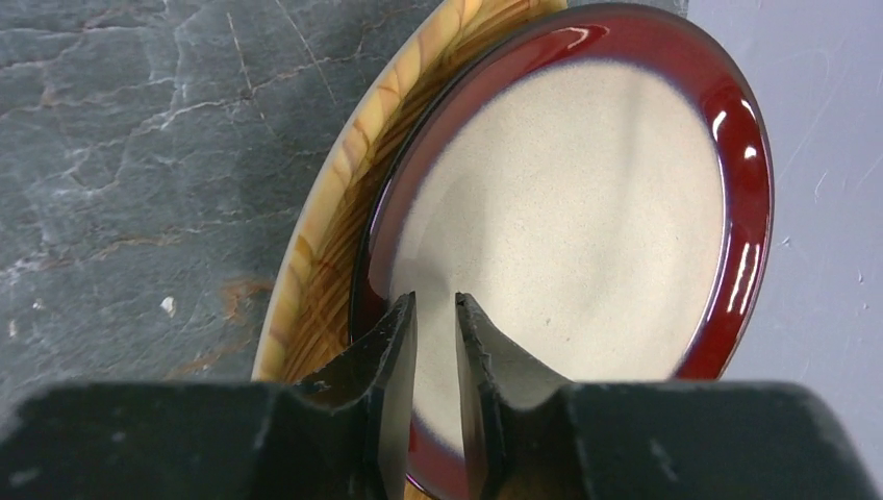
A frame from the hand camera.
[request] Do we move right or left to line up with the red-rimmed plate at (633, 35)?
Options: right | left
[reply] right
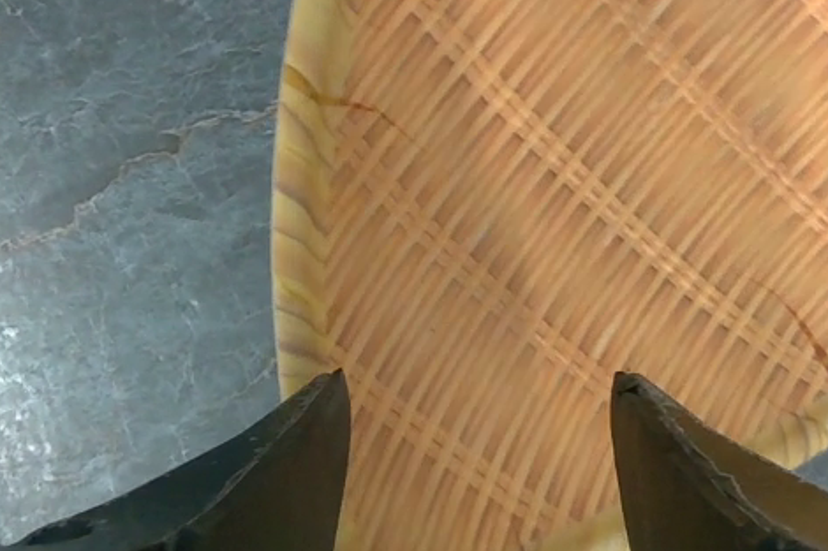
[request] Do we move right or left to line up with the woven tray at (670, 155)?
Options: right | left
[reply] right
